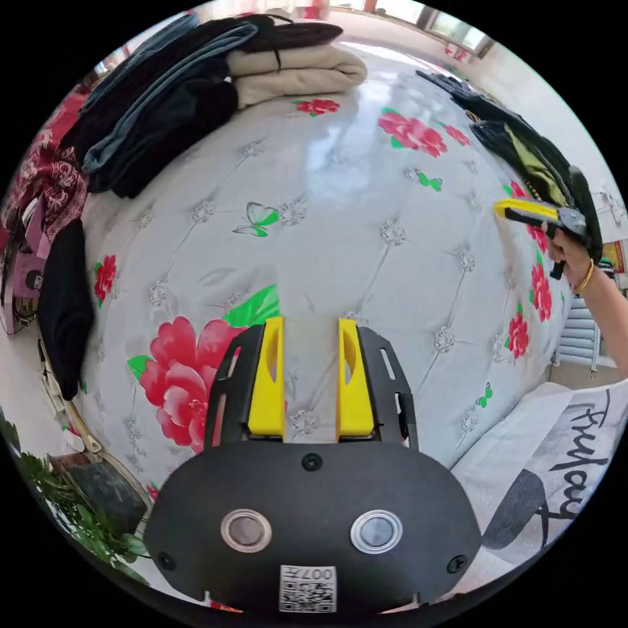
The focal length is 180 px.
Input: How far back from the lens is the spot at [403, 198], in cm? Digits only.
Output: 19.8
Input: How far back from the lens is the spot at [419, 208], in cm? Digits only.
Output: 19.8
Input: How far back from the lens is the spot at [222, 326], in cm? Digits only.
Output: 18.7
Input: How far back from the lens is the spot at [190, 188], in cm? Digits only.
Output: 18.9
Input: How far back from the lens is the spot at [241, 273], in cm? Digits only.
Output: 19.0
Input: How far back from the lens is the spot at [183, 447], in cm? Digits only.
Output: 18.2
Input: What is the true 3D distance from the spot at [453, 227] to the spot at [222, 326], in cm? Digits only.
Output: 32.9
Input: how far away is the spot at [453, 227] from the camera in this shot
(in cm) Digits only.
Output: 19.9
